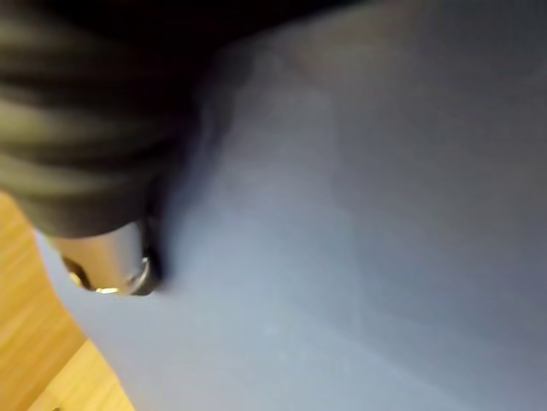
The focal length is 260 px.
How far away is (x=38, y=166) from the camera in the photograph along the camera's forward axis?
73 millimetres

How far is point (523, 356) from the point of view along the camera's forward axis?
0.07 m

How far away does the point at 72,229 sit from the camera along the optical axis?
0.08 m

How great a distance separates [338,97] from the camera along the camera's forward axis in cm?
5.7

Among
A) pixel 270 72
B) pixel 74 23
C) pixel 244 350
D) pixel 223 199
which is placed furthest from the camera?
pixel 244 350

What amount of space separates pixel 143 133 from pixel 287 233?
0.05 meters

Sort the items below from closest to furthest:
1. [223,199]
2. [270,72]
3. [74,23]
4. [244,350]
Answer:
[74,23]
[270,72]
[223,199]
[244,350]

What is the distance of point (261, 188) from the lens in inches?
2.97

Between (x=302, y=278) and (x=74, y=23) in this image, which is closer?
(x=74, y=23)

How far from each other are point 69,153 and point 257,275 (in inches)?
2.88

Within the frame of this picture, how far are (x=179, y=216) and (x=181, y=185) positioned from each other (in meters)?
0.01

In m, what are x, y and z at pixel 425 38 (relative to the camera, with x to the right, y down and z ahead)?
(0.029, -0.032, 0.046)

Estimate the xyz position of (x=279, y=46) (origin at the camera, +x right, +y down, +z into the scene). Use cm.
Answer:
(0.3, -3.8, 5.9)

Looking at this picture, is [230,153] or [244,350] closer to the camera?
[230,153]

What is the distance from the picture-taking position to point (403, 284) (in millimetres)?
66

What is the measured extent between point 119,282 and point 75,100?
7.4 centimetres

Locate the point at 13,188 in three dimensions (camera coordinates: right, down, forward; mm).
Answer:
(-74, -8, 75)

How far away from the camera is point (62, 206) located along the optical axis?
74mm

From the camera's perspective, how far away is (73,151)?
0.08 metres

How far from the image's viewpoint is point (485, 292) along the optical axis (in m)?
0.06

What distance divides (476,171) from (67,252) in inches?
4.88

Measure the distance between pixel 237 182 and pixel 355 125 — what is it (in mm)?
36
